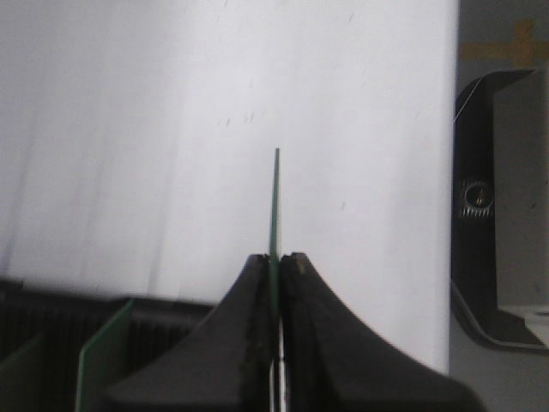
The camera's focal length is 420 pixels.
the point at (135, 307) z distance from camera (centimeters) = 26.4
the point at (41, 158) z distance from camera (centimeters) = 32.1
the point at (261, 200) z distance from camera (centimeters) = 27.5
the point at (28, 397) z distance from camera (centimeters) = 23.8
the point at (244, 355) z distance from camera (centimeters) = 6.9
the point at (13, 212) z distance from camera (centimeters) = 31.9
